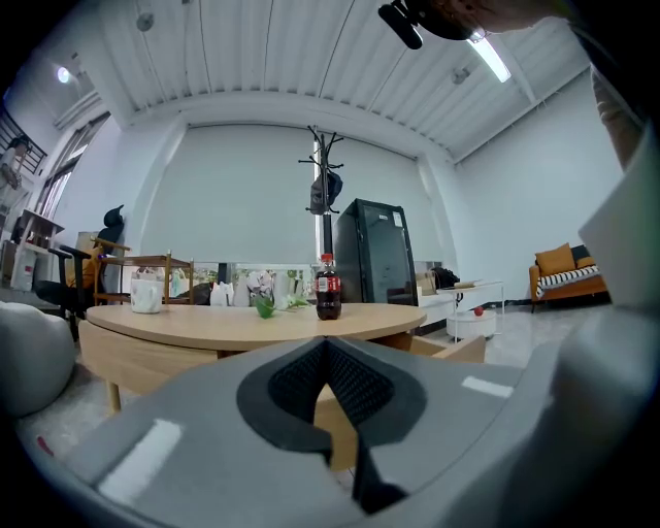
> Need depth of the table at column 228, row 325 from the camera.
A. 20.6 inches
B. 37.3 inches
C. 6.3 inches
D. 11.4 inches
D.
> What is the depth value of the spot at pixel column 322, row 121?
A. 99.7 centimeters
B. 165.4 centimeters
B.
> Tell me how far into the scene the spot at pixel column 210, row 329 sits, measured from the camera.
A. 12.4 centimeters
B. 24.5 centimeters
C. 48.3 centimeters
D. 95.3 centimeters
B.
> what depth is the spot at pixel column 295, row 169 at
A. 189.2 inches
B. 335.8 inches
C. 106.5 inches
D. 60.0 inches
D.
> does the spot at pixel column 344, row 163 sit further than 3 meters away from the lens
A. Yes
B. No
B.
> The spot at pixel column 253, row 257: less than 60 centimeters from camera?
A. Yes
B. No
B.
